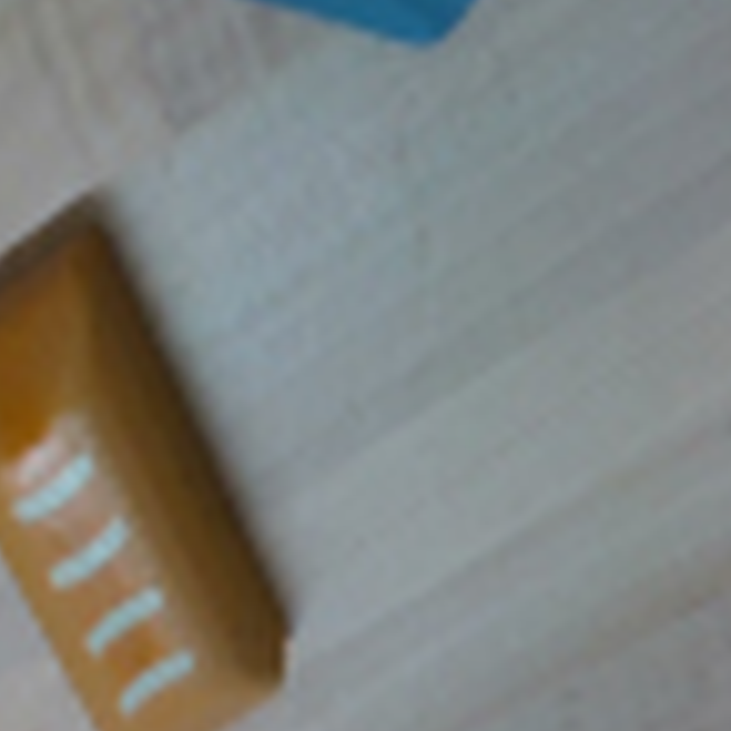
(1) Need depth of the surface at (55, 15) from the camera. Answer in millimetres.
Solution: 274
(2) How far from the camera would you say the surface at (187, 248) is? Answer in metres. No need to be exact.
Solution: 0.29
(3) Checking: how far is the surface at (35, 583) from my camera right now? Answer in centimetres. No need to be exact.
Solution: 29
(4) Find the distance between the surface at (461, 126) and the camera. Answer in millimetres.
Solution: 281
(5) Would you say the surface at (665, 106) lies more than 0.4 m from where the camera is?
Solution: No
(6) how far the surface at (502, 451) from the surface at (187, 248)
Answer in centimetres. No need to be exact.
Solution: 8
